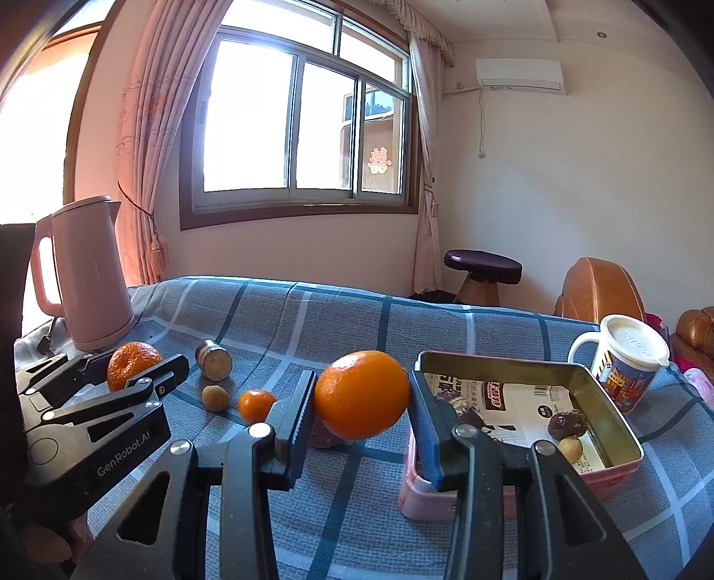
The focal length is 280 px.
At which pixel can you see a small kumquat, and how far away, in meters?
[255,405], 0.205 meters

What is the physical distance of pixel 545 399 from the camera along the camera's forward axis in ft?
0.786

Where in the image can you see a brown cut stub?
(213, 360)

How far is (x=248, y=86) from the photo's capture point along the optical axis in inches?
38.58

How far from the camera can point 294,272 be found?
1.483m

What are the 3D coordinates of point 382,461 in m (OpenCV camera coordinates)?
(0.018, 0.120, 0.190)

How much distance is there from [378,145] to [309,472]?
2.149 m

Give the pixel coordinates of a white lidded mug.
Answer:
(625, 366)

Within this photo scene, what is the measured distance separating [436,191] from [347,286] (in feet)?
4.368

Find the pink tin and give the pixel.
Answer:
[620, 428]

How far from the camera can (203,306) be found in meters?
0.360

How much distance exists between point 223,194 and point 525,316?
4.204ft

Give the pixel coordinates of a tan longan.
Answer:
[215,397]

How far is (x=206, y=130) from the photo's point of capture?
0.927 metres

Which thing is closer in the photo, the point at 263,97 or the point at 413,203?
the point at 263,97

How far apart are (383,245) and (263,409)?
1.910 m

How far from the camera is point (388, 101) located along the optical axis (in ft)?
5.697

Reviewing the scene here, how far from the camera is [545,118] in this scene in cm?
145.9

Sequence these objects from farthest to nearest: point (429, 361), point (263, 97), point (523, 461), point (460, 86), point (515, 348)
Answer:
point (460, 86)
point (263, 97)
point (515, 348)
point (429, 361)
point (523, 461)

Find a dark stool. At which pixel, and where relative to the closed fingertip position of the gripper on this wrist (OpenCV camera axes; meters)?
[483,272], offset (0.853, -0.275, 1.622)

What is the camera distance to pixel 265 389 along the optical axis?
0.261 m

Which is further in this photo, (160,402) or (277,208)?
(277,208)

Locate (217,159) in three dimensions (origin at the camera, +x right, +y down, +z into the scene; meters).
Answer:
(-0.677, -0.699, 1.035)
